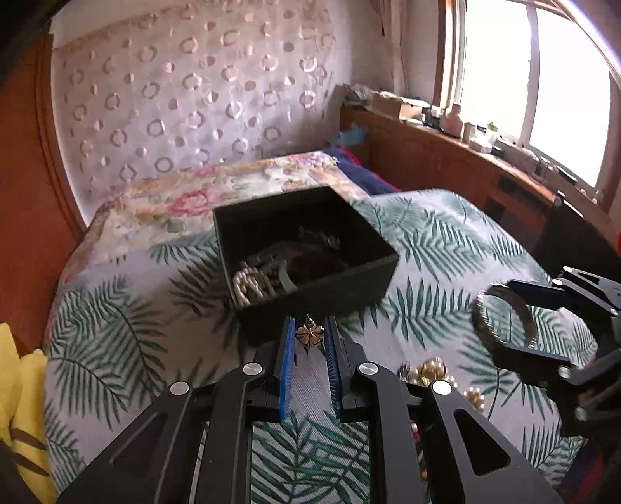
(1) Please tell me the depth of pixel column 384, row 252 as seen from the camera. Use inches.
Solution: 7.4 inches
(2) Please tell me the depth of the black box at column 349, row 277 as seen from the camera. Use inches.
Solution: 6.4 inches
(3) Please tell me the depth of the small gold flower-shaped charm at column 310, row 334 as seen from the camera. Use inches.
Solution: 4.8 inches
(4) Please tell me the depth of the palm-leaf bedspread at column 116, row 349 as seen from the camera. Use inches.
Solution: 6.2 inches
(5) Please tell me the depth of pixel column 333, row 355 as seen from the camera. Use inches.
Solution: 3.6 inches
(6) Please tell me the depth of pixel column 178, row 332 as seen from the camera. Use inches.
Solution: 7.1 inches
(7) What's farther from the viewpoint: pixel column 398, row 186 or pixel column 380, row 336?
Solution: pixel column 398, row 186
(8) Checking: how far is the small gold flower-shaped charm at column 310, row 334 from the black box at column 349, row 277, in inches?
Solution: 2.2 inches
